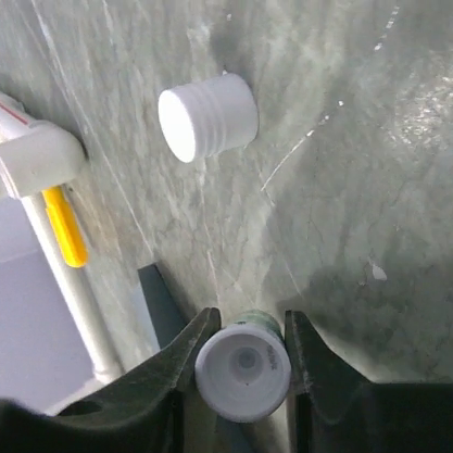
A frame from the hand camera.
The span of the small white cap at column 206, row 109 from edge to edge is 0.7in.
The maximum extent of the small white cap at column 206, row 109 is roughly 1.0in.
